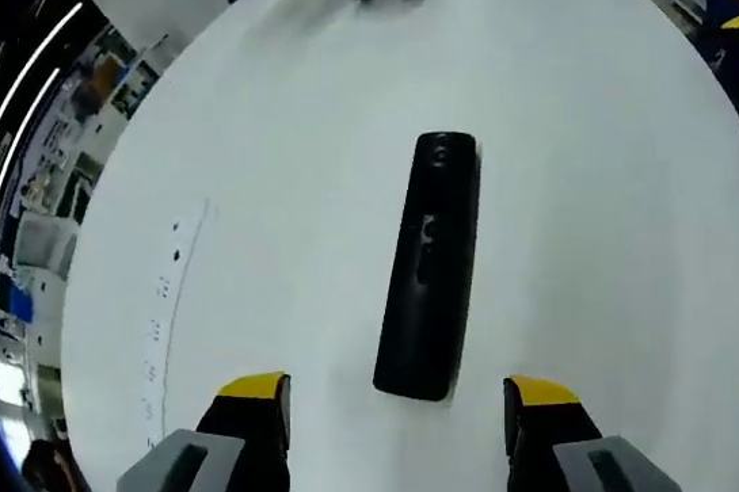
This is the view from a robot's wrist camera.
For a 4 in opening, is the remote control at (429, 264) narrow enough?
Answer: Yes.
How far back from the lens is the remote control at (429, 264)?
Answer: Maybe 0.155 m.
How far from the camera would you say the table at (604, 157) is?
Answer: 0.166 m from the camera.
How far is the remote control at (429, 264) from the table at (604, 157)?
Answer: ~0.152 m
